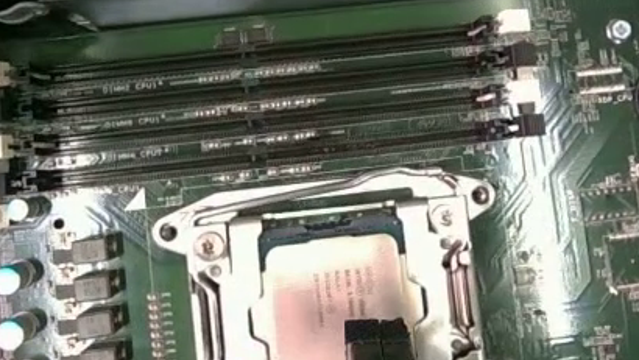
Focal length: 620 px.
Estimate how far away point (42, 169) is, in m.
0.177
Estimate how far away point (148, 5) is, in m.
0.183
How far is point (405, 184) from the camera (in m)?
0.185
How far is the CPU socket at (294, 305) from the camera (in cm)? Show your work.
Physical size ≈ 8.2 cm
Opposite edges: (194, 319), (473, 282)
Size in the image = √((473 − 194)² + (319 − 282)²) = 281 px
Distance = focal length × physical size ÷ size in the image = 620 × 8.2 ÷ 281 = 18.1 cm
